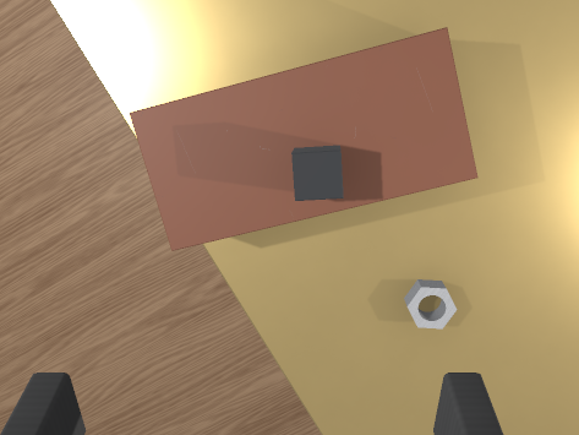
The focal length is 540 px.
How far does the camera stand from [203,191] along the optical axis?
1.346ft

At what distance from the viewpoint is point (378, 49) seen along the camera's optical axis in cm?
37.7

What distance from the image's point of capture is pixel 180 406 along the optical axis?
134.4cm

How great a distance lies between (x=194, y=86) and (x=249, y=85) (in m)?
0.103

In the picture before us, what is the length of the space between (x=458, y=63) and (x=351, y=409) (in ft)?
1.121

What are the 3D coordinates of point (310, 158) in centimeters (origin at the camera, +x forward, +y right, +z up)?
(36.5, 1.4, 4.0)

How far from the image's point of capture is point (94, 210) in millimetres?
1243

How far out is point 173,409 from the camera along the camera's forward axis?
4.422 ft

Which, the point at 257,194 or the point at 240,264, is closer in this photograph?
the point at 257,194

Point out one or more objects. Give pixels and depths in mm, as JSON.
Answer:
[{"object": "cube", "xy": [317, 173], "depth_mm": 367}, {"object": "nut", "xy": [432, 316], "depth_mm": 495}, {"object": "box", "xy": [333, 102], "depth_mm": 388}]

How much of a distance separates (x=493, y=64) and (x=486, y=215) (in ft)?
0.434

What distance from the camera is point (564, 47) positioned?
0.443 m

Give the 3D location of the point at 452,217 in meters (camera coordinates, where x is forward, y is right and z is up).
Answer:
(0.484, 0.147, 0.000)

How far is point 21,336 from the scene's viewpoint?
4.367ft

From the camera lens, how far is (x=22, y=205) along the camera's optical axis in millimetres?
1253

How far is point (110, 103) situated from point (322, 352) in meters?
0.875
